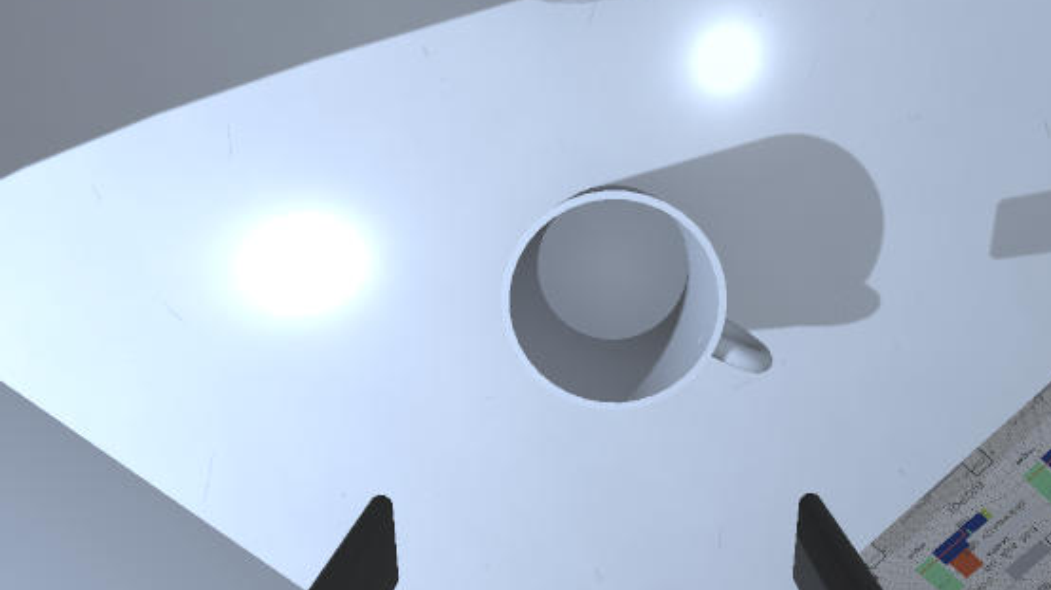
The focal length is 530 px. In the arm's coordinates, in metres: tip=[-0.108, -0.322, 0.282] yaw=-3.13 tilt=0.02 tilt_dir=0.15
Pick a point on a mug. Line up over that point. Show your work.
Mug: at (619, 302)
Spot straight below the gripper: (604, 304)
Gap right in the picture ≈ 0.007 m
Gap up in the picture ≈ 0.001 m
Picture right, in the arm's axes = (cos(yaw), sin(yaw)) = (cos(-3.13), sin(-3.13)) = (-1.000, -0.012)
Picture up, in the arm's axes = (-sin(yaw), cos(yaw)) = (0.012, -1.000)
Move = gap right · picture right + gap up · picture up = 0.007 · (-1.000, -0.012) + 0.001 · (0.012, -1.000) = (-0.007, -0.001) m
Target = tip + move = (-0.108, -0.322) + (-0.007, -0.001) = (-0.115, -0.323) m
Distance to move = √((-0.007)² + (-0.001)²) = 0.007 m
Lined up to begin with (within 0.02 m)? 0.007 < 0.02, so yes
